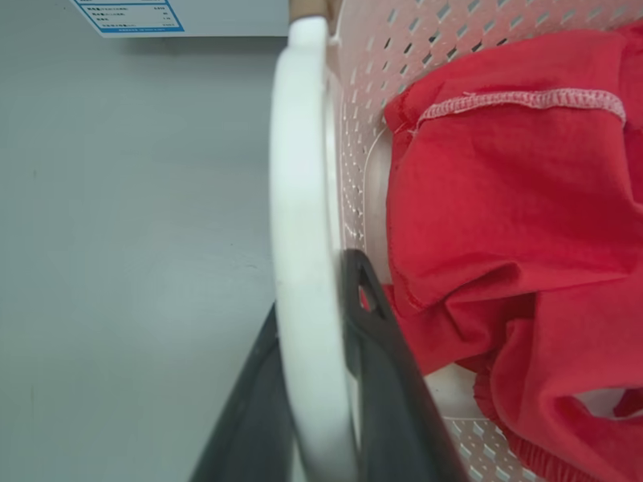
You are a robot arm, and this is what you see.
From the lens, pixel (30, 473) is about 282 mm away.
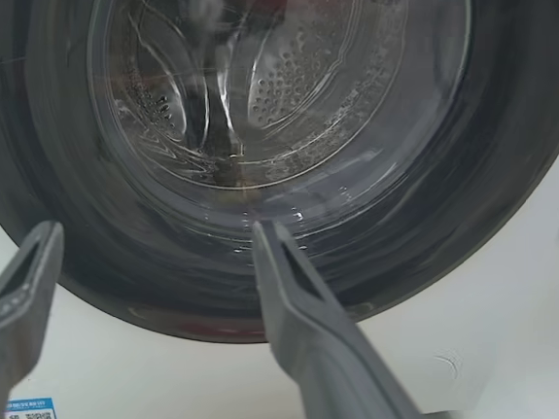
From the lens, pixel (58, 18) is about 293 mm away.
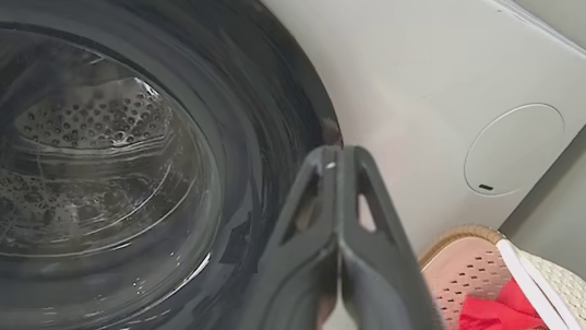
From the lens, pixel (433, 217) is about 524 mm away.
